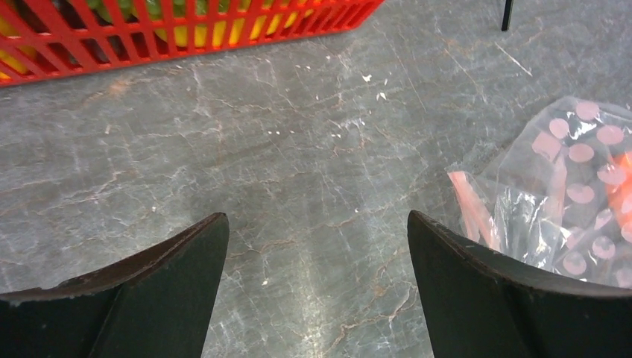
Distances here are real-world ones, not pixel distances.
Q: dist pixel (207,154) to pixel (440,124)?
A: 25 centimetres
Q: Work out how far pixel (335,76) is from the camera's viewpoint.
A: 33 centimetres
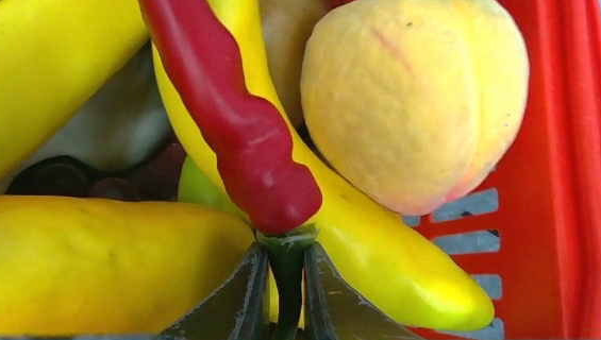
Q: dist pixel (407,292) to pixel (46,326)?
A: 11 centimetres
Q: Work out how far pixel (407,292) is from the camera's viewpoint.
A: 15 centimetres
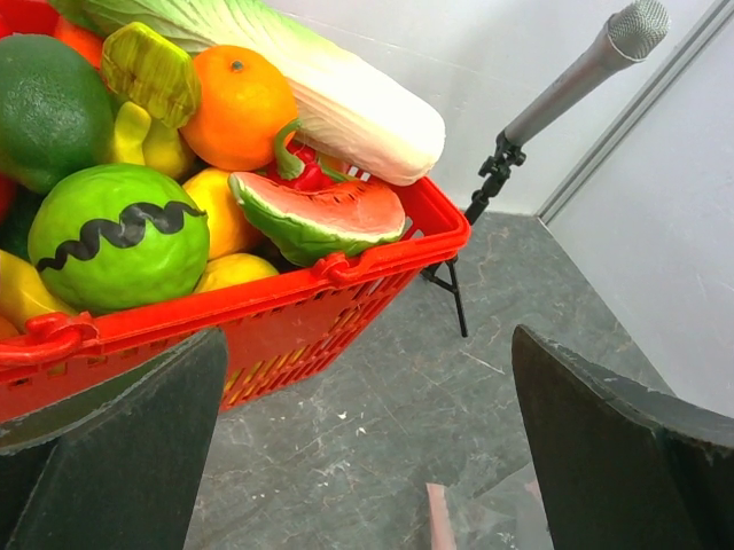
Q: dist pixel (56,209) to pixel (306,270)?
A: 13 centimetres
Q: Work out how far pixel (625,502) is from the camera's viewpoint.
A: 8 centimetres
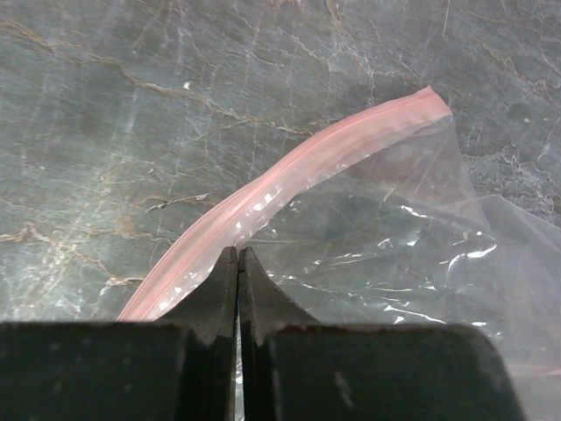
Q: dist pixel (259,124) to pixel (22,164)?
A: 12 centimetres
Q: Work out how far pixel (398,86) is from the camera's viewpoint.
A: 21 centimetres
